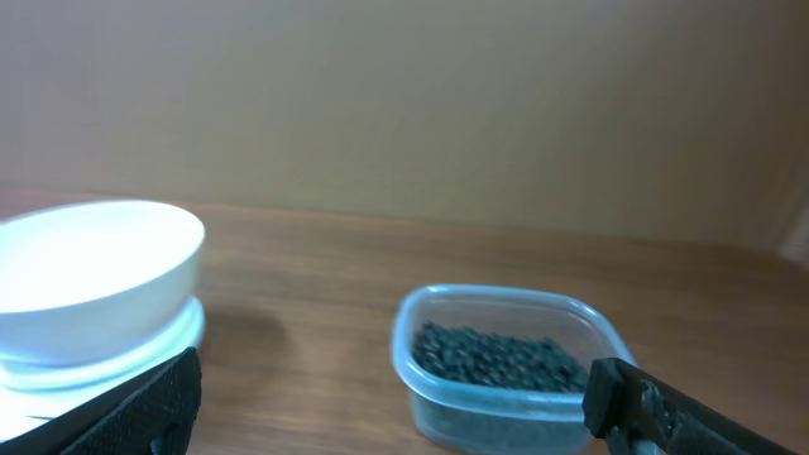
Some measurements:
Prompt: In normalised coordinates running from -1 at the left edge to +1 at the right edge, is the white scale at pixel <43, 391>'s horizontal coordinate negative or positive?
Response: Negative.

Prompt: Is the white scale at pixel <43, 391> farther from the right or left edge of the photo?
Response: Right.

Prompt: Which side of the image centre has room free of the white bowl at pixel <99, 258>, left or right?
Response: Right.

